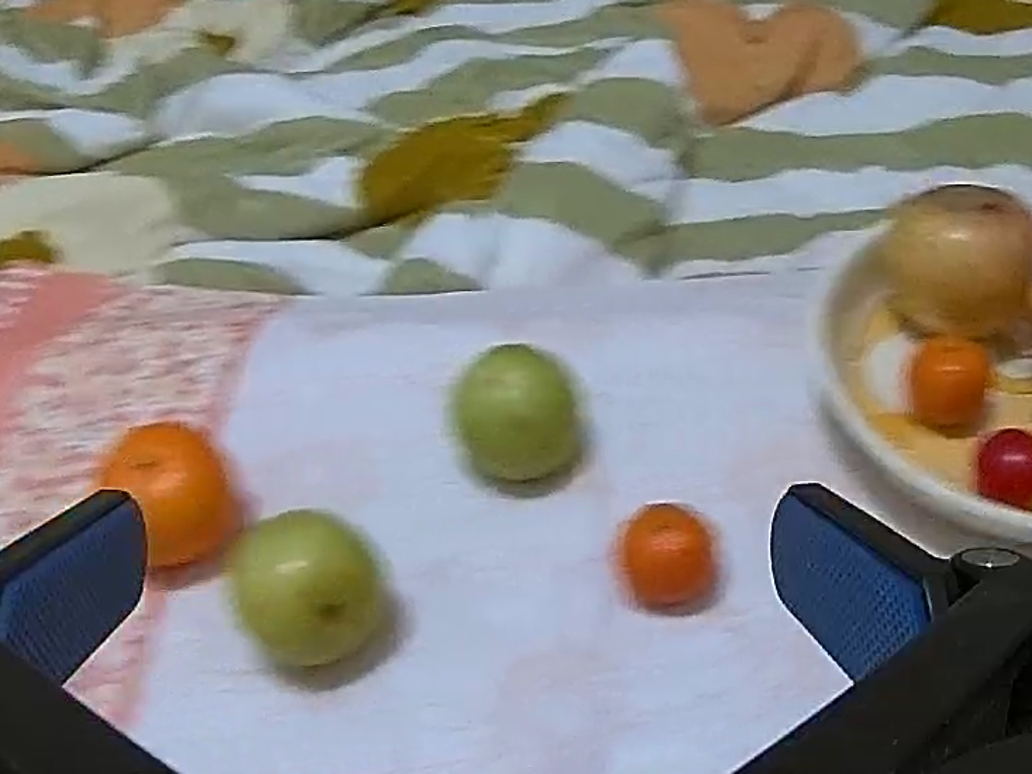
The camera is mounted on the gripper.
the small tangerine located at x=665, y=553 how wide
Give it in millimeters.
About 37mm.
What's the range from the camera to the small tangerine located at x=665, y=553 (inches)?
Its depth is about 13.7in.
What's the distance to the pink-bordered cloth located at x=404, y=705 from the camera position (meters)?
That's 0.339m.
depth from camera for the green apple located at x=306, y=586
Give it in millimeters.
Maybe 334mm.
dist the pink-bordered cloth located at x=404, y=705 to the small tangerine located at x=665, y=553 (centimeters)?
10.4cm
